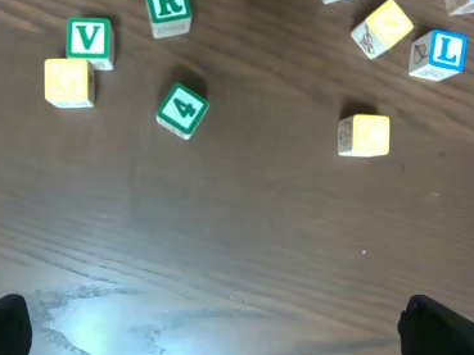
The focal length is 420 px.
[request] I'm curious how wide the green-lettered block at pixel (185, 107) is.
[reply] 30mm
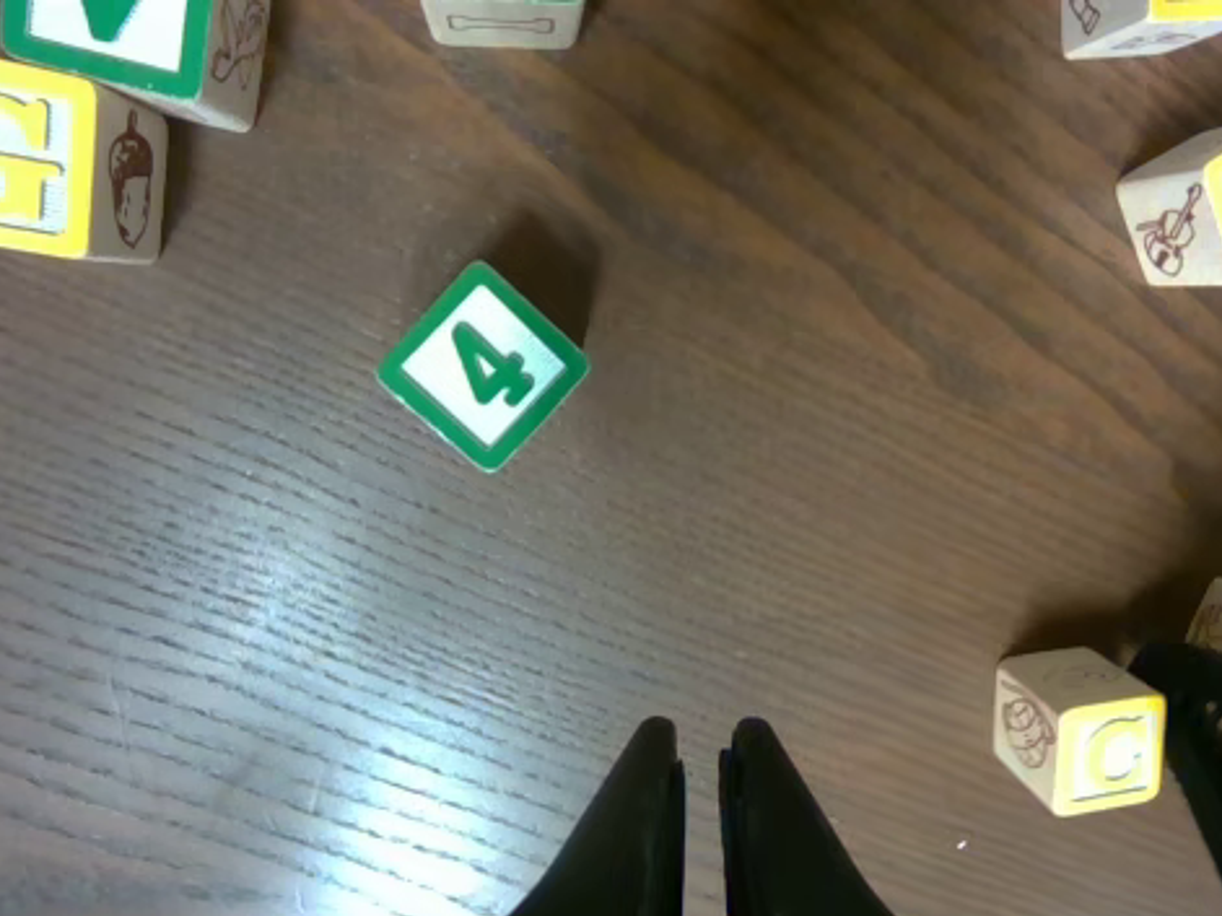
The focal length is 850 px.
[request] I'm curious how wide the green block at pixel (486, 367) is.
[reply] 29mm
